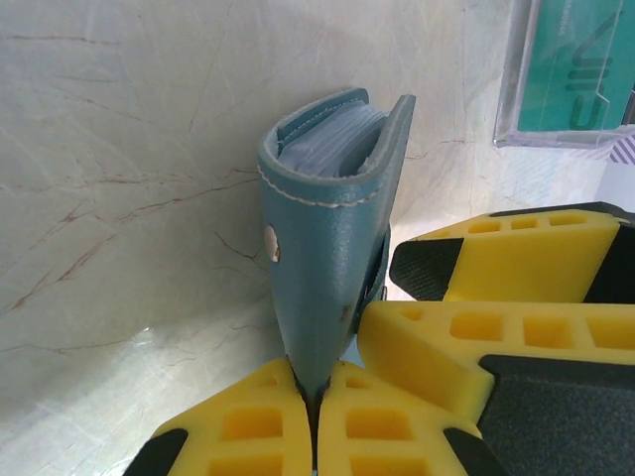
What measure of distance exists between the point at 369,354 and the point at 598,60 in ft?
0.656

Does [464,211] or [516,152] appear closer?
[464,211]

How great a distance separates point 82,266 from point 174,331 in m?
0.030

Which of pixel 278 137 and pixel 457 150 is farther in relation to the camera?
pixel 457 150

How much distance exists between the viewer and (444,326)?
7.8 cm

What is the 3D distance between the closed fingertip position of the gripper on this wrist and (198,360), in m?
0.037

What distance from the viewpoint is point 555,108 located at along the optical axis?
20.4 cm

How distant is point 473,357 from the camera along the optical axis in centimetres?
6.7

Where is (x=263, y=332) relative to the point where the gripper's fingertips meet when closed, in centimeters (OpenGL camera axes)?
(-1.6, 0.5, -3.4)

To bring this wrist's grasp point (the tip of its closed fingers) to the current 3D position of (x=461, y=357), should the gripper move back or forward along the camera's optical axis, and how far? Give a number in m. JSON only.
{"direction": "back", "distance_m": 0.025}

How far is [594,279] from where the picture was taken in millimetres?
115

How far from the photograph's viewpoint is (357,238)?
0.064 meters

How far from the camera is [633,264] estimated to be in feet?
0.358

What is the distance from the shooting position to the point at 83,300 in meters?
0.082

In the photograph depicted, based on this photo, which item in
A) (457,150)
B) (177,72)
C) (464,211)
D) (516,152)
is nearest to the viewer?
(177,72)

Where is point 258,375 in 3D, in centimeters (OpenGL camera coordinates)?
(-1.1, -2.8, -8.1)

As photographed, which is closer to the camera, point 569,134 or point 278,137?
point 278,137

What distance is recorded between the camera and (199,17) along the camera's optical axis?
0.082m

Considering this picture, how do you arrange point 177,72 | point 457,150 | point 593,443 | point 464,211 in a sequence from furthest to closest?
point 464,211
point 457,150
point 177,72
point 593,443

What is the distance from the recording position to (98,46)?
7.1 cm

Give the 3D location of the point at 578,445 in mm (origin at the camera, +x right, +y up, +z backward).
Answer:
(43, -33, -62)

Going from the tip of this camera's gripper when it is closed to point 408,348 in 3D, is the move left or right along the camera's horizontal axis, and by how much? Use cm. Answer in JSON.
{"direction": "right", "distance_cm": 1.9}

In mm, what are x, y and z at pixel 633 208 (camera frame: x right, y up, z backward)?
(483, 46, -578)

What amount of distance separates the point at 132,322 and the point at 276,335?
0.052 m

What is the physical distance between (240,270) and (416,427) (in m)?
0.065

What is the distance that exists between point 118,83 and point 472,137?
6.75 inches

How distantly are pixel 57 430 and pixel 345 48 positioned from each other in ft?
0.406
